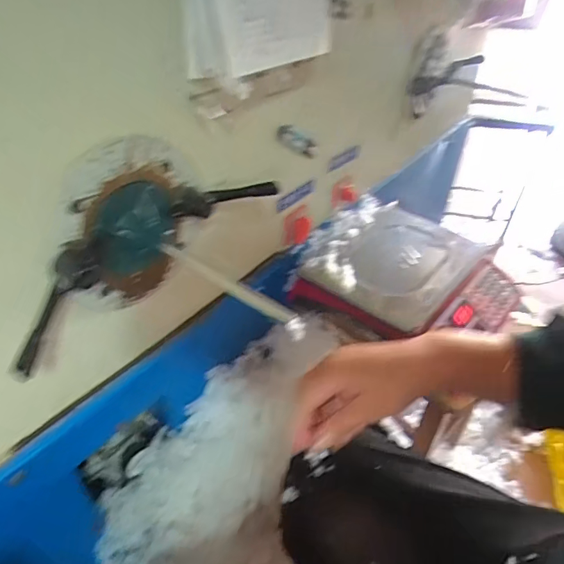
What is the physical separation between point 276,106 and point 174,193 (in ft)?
0.70

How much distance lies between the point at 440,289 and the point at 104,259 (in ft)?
1.77

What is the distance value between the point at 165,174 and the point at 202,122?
0.07 m

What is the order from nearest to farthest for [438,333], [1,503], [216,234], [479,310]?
[438,333] → [1,503] → [216,234] → [479,310]

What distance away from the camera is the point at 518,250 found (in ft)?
5.68

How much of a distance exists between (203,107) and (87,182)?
0.15 metres

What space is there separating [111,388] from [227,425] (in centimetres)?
19.6

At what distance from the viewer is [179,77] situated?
45.7 cm

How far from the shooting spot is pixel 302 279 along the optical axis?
0.75 m

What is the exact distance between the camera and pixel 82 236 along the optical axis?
429 mm

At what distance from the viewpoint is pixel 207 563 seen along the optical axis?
0.64 metres

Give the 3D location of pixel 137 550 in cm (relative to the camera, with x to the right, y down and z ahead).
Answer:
(-23.1, 42.9, 69.4)

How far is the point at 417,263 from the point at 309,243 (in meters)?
0.20

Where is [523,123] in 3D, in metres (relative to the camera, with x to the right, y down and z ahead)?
(0.785, -0.515, 1.409)

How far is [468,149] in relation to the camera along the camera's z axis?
1.66m

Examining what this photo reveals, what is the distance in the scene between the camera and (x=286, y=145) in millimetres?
660

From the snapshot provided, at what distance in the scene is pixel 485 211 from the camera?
6.505 feet

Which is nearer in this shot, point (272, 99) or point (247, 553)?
point (272, 99)

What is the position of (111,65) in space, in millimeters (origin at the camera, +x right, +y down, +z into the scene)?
(-183, -233, 466)

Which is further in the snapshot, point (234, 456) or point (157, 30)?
point (234, 456)

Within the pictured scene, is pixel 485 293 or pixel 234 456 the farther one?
pixel 485 293

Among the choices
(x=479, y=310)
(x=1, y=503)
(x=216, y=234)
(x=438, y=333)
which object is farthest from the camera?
(x=479, y=310)

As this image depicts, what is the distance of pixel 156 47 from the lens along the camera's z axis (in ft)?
1.42
